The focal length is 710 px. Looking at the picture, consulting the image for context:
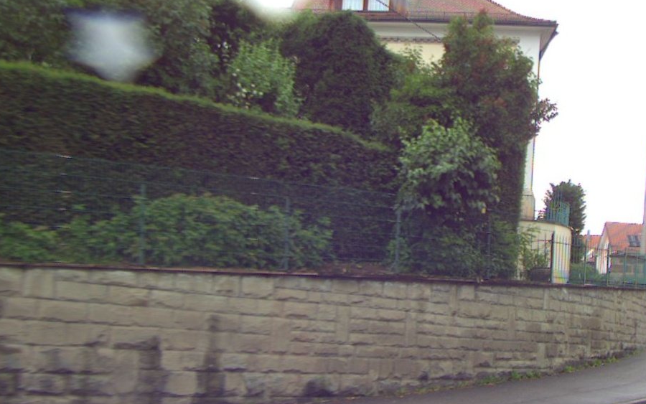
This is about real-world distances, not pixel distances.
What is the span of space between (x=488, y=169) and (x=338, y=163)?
2.54 meters

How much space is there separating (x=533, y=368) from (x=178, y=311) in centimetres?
788

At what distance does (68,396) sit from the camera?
825 cm

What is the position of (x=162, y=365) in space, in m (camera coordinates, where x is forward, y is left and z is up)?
(8.89, 2.06, -2.01)

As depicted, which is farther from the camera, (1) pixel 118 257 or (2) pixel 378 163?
(2) pixel 378 163

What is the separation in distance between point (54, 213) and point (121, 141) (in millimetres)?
1288

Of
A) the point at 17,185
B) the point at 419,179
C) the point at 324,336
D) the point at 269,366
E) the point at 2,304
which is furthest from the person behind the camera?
the point at 419,179

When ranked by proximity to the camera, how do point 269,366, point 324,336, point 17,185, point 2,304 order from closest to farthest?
point 2,304, point 17,185, point 269,366, point 324,336

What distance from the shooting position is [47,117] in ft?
29.7

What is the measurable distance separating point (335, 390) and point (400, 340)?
5.06ft

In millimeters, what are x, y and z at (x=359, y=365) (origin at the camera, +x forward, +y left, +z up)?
(10735, -560, -2431)

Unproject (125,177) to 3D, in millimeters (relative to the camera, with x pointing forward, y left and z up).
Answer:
(9569, 2641, 301)

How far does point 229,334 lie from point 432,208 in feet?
14.1

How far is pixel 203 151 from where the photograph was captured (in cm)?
1027

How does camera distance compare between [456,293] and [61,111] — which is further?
[456,293]

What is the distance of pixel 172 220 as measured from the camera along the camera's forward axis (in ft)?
31.6

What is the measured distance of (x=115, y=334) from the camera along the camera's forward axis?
8.63 meters

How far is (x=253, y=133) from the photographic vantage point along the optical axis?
10.7 metres

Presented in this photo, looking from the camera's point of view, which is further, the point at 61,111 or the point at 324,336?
the point at 324,336

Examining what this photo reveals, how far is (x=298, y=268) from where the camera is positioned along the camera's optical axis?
10120 mm

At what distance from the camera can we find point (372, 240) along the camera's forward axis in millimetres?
12652

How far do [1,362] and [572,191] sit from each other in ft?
123

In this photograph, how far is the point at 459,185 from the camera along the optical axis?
1213 centimetres
